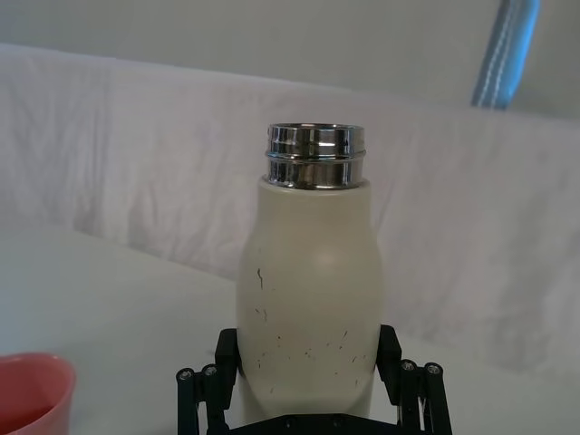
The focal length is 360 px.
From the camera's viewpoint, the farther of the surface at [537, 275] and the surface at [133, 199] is the surface at [133, 199].
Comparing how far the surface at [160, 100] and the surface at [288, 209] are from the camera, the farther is the surface at [160, 100].
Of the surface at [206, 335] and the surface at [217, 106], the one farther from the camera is the surface at [217, 106].
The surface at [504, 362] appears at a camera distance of 51 cm.
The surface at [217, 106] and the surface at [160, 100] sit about 11 cm from each other.
